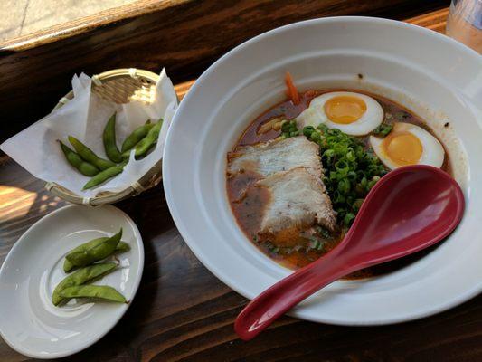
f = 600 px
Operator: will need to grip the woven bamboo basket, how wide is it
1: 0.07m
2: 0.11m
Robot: 2
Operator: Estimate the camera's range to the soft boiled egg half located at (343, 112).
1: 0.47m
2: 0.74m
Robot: 1
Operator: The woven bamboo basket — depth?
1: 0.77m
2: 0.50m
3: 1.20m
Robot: 2
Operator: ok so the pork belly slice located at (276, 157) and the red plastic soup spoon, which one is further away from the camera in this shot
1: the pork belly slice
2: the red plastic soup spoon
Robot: 1
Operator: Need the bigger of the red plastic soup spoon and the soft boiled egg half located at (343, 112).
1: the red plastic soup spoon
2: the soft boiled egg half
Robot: 1
